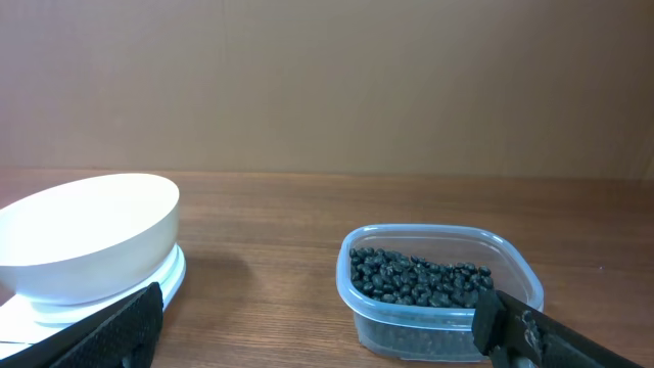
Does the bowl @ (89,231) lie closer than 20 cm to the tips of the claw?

No

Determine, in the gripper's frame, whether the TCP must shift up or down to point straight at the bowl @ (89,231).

Down

